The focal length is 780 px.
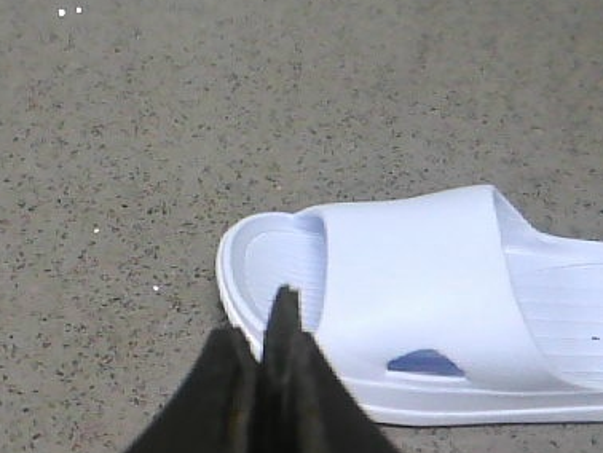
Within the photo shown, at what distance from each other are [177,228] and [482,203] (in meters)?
0.151

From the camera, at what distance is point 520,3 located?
58.2 centimetres

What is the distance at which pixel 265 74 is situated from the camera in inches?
19.46

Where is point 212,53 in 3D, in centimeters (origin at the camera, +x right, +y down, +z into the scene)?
(-5.8, -11.3, 50.6)

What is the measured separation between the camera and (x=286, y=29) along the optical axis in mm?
533

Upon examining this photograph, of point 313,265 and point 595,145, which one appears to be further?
point 595,145

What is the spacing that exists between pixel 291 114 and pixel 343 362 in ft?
0.644

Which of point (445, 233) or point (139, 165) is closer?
point (445, 233)

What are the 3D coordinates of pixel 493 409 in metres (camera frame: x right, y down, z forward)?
(0.078, 0.074, 0.324)

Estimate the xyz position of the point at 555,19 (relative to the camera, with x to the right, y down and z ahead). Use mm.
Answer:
(182, -148, 569)

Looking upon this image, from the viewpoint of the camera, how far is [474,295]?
0.313m

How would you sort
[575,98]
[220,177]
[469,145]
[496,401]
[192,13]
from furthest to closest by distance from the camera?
[192,13] → [575,98] → [469,145] → [220,177] → [496,401]

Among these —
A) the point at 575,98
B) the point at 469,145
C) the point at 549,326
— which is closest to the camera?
the point at 549,326

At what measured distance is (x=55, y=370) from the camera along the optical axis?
33.0cm

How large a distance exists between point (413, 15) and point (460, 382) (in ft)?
1.063

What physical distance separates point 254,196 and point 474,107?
16.0 cm

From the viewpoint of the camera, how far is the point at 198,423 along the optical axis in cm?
9.0

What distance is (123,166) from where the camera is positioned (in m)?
0.423

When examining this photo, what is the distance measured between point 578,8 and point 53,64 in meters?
0.376

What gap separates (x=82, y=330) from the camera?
345mm

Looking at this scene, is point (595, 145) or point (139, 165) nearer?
point (139, 165)

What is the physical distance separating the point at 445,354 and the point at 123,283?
15.3 centimetres

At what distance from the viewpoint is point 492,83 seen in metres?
0.506
